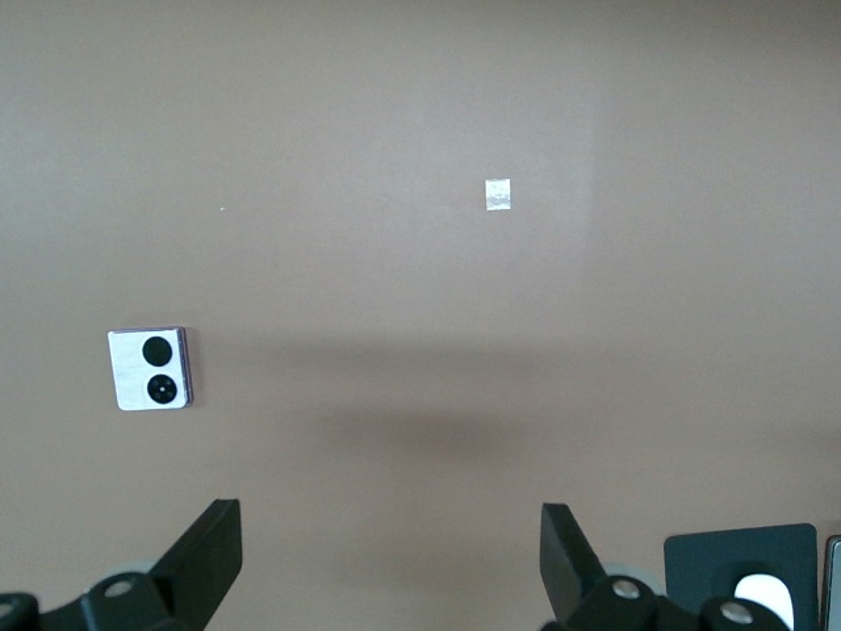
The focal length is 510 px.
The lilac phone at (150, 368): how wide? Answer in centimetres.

7.9

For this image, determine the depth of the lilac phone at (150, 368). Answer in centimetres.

52.3

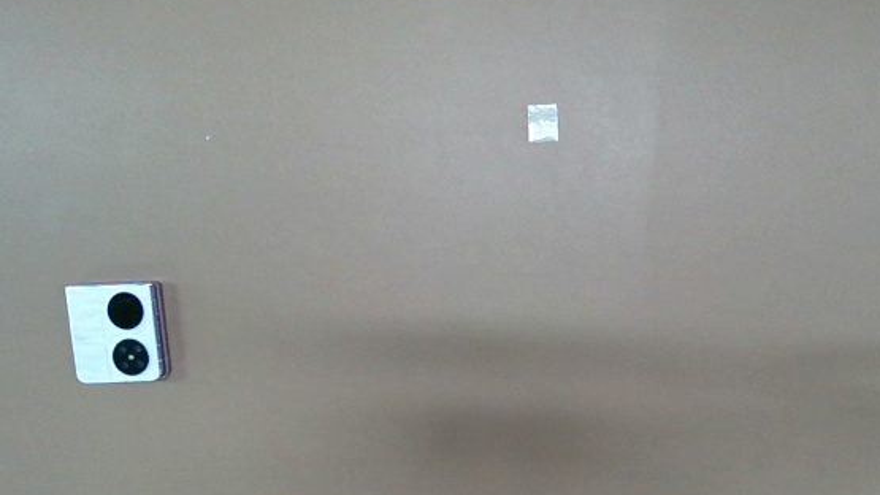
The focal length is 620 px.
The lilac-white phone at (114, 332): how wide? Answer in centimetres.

7.8

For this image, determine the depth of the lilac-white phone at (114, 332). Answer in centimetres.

51.4

